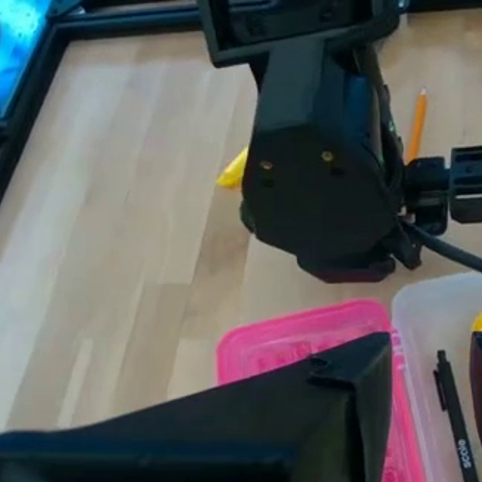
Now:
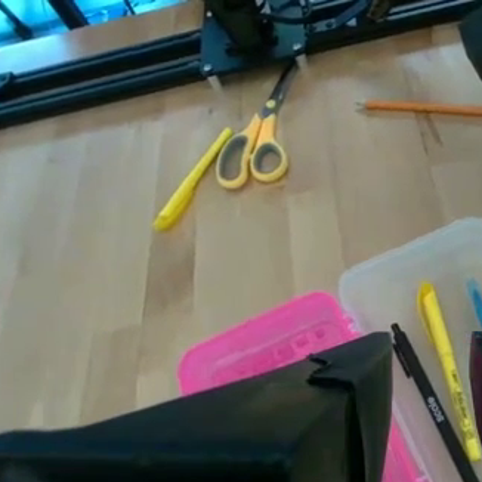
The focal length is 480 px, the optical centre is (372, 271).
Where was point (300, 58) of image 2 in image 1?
[403, 17]
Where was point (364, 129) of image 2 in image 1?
[456, 115]
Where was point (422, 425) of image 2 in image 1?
[447, 469]
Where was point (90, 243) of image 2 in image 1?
[155, 185]
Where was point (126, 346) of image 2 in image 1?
[174, 304]
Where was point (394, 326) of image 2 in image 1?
[440, 352]
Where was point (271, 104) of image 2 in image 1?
hidden
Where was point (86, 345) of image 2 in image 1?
[137, 293]
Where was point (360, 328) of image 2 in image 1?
[405, 351]
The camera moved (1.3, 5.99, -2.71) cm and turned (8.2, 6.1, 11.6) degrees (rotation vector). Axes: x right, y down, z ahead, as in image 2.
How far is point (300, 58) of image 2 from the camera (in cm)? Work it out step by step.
Same point in image 1: (403, 17)
Lens distortion: small
With the camera's turn undone = (403, 17) rotated by (-8.2, -6.1, -11.6) degrees = (310, 102)
Disparity in y = 102 − 58 = 44 px
Pixels from centre = 102 − 271 = -169 px
Depth = (focal length × move down − pixels from centre × move ahead) / disparity = (480 × 5.99 − (-169) × (-2.71)) / 44 = (2875.2 − 457.99) / 44 = 2417.21 / 44 = 54.9 cm
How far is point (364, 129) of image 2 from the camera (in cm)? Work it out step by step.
Same point in image 1: (456, 115)
Lens distortion: small
With the camera's turn undone = (456, 115) rotated by (-8.2, -6.1, -11.6) degrees = (378, 181)
Disparity in y = 181 − 129 = 52 px
Pixels from centre = 181 − 271 = -90 px
Depth = (focal length × move down − pixels from centre × move ahead) / disparity = (480 × 5.99 − (-90) × (-2.71)) / 52 = (2875.2 − 243.9) / 52 = 2631.3 / 52 = 50.6 cm
